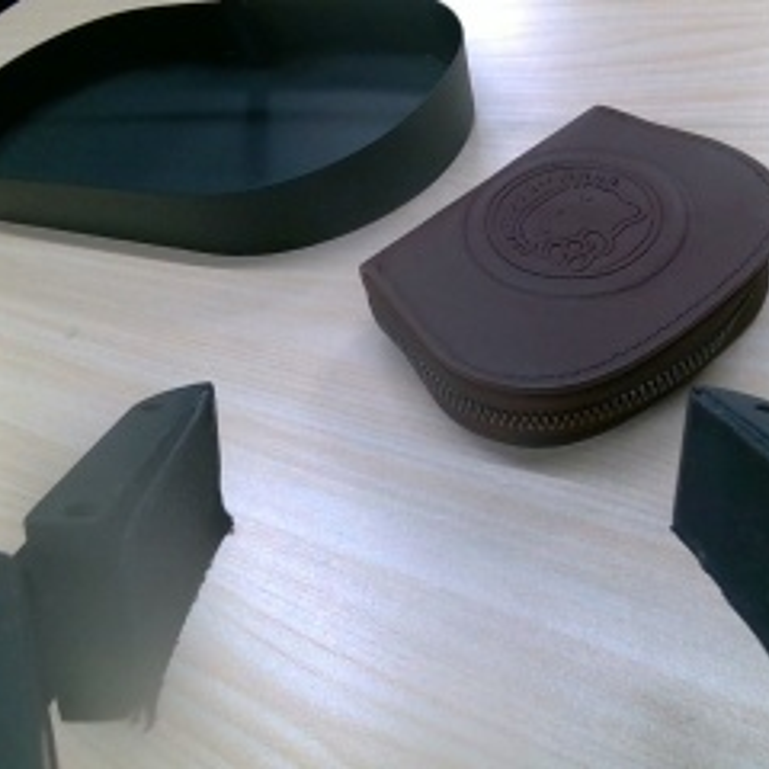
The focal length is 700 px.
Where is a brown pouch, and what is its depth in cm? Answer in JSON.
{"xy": [575, 286], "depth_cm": 17.9}
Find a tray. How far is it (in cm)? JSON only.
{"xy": [209, 126], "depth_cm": 34.5}
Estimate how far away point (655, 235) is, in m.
0.18
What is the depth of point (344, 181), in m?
0.25
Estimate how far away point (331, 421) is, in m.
0.21
